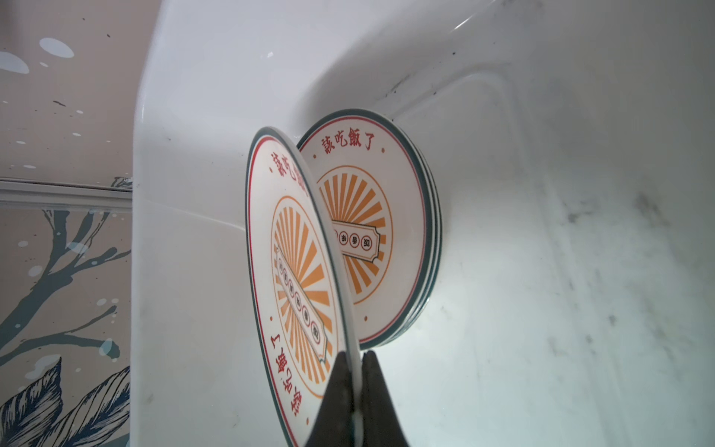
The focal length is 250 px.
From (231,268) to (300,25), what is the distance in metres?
0.20

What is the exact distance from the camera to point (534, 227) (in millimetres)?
139

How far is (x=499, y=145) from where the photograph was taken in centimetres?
15.2

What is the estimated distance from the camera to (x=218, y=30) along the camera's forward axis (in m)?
0.16

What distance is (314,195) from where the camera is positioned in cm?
9.5

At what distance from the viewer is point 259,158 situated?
16.1 centimetres

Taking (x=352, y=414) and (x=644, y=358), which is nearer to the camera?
(x=352, y=414)

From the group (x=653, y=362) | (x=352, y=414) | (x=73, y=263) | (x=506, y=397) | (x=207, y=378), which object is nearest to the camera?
(x=352, y=414)

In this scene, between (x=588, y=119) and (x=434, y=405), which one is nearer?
(x=588, y=119)

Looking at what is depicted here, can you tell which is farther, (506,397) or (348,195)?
(348,195)

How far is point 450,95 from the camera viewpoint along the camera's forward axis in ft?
0.57

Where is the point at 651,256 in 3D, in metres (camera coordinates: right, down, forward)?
(0.126, 0.015, 0.108)

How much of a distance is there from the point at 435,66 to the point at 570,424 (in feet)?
0.70

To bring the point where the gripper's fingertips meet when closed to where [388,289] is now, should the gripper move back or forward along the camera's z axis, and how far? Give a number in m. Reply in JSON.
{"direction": "forward", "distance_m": 0.079}

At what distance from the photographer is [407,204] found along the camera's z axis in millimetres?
163

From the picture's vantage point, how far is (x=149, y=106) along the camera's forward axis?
0.20 metres

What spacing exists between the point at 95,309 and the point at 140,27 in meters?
0.56

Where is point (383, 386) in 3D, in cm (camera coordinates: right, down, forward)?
(0.8, 4.7, 7.5)

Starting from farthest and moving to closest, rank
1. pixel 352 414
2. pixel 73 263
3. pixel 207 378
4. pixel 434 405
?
pixel 73 263 → pixel 207 378 → pixel 434 405 → pixel 352 414

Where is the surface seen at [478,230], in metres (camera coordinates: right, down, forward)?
(0.077, 0.006, 0.159)

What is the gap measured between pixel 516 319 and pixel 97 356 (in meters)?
0.75

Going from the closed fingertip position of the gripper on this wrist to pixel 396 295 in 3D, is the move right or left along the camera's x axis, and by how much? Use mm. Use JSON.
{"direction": "right", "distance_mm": 27}

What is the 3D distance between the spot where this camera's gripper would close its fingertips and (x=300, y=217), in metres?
0.07

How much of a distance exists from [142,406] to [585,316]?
11.04 inches

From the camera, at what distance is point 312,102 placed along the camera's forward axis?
0.23 m

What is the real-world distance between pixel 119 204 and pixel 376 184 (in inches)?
26.58

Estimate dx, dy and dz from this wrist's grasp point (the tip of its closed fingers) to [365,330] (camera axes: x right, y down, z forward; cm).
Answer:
(0.8, 2.5, 8.8)
